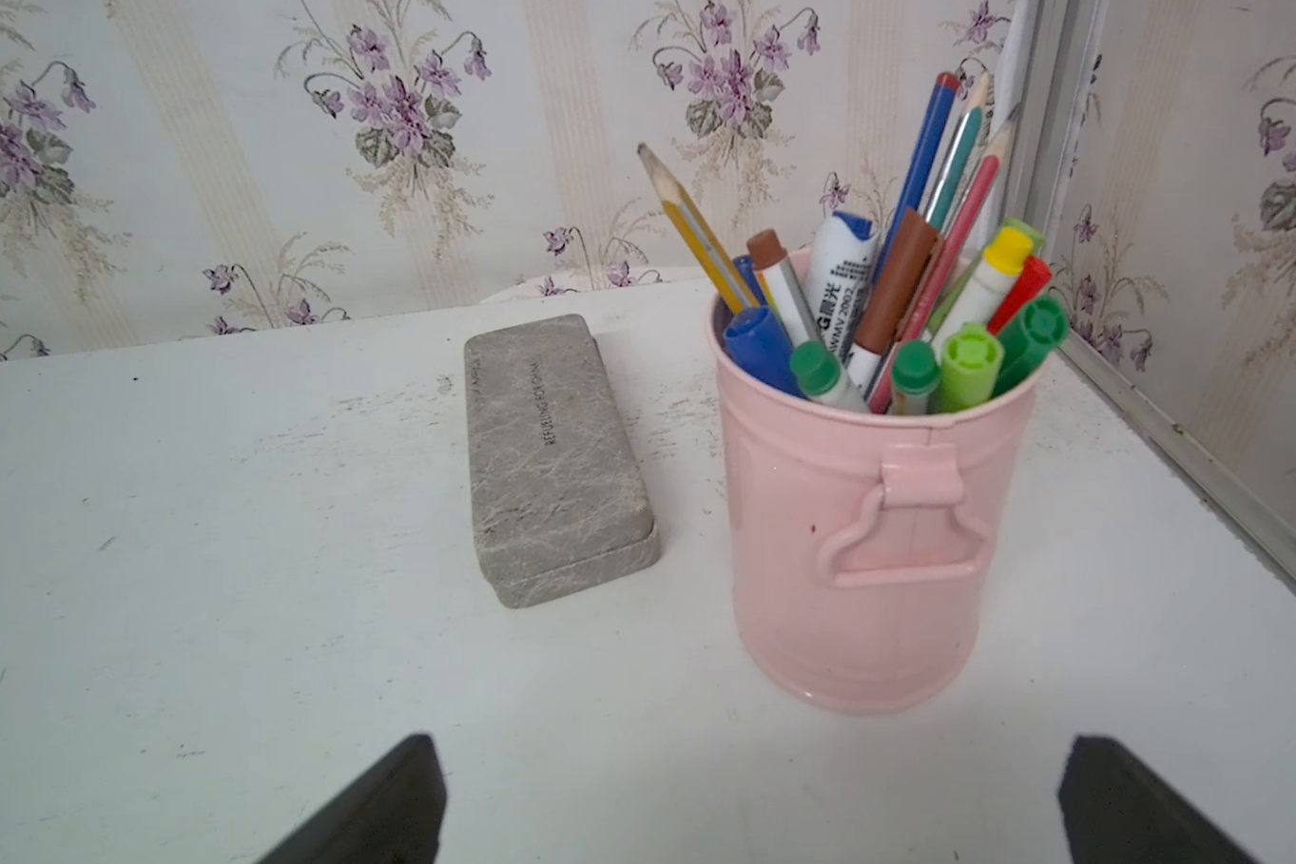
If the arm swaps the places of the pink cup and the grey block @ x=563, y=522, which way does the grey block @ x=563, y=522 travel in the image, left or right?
right
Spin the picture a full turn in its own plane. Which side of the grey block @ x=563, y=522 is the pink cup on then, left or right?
right
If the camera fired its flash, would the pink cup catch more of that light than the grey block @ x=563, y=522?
yes
